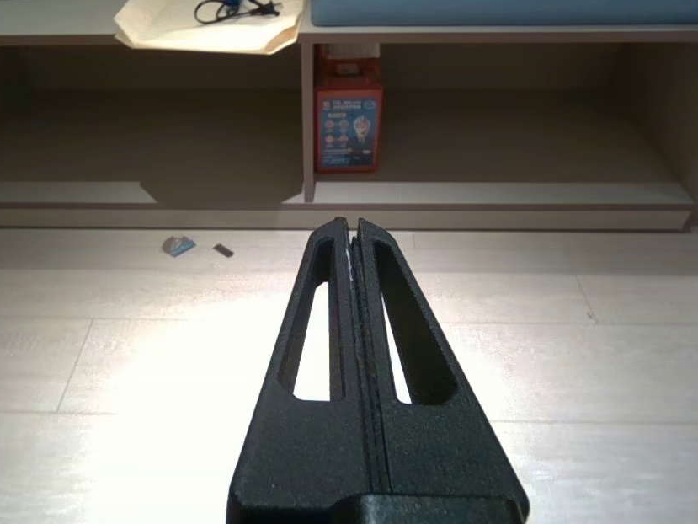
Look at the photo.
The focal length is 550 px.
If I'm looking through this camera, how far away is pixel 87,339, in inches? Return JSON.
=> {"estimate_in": 37.2}
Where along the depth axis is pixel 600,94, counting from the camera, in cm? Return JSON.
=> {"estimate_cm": 145.5}
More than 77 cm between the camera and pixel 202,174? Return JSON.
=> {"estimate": true}
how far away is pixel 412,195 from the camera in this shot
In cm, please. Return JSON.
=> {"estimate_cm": 115.4}
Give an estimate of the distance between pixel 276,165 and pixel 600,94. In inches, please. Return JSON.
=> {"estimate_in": 34.1}
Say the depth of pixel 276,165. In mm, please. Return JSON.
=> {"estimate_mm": 1207}
